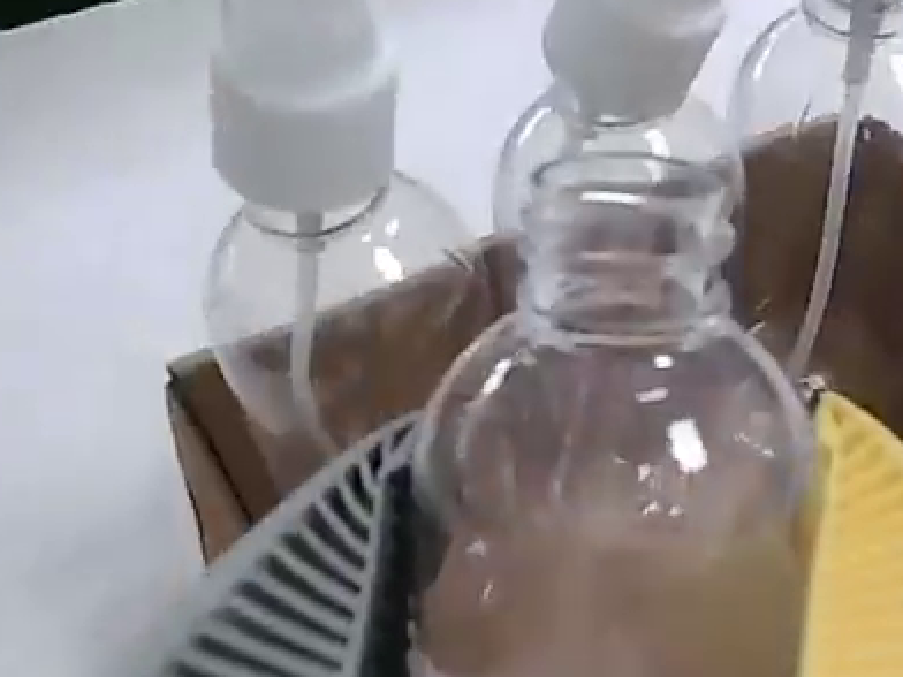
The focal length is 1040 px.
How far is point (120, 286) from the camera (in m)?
0.277
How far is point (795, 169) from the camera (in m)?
0.175
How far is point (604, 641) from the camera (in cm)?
9.9
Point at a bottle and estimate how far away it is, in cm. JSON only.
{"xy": [613, 454], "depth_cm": 10.1}
